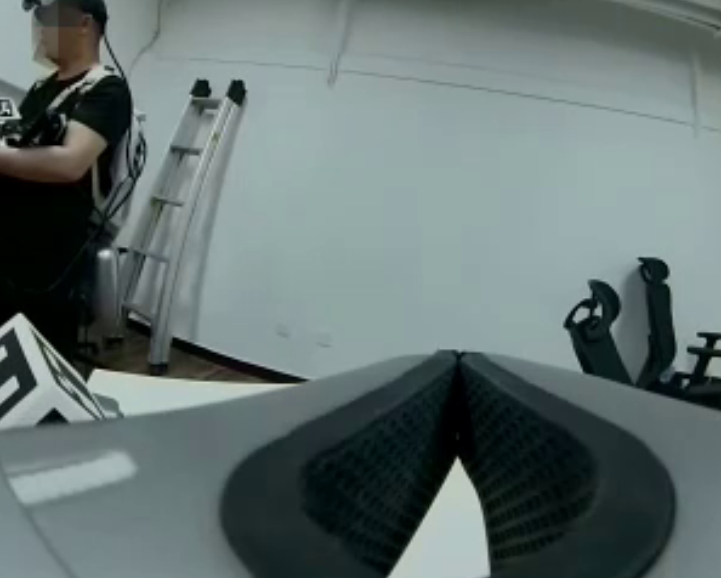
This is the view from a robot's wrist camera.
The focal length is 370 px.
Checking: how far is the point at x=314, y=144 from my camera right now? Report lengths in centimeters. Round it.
approximately 232 centimeters
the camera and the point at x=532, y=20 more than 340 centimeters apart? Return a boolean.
false
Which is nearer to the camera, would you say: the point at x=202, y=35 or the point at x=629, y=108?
the point at x=629, y=108
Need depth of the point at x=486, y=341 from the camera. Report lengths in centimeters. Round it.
approximately 215 centimeters
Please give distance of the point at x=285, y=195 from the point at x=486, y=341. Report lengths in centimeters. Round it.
approximately 156 centimeters
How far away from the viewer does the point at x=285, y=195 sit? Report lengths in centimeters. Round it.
approximately 239 centimeters
